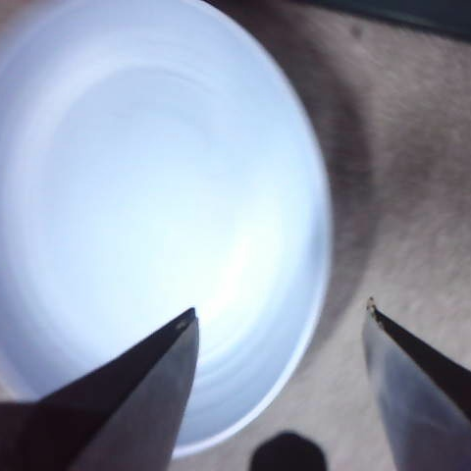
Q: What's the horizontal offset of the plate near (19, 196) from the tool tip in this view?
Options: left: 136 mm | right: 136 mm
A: left: 136 mm
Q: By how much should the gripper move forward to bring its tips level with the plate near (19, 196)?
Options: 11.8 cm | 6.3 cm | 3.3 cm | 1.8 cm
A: 11.8 cm
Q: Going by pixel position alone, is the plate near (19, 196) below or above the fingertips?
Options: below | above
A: above
